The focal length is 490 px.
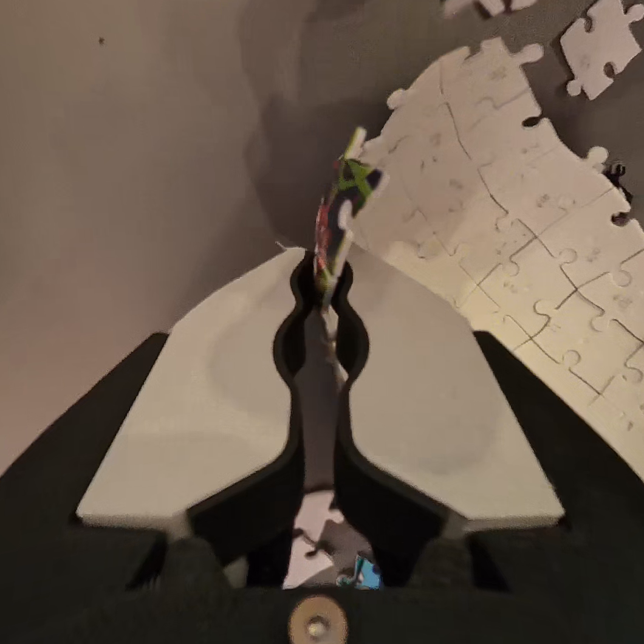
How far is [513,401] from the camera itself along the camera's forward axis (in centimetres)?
8.0

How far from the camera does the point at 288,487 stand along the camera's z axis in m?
0.073

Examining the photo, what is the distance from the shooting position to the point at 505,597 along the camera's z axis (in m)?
0.054

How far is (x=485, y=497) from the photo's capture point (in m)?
0.067

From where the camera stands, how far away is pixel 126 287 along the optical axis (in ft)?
0.524

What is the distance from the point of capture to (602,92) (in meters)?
0.184
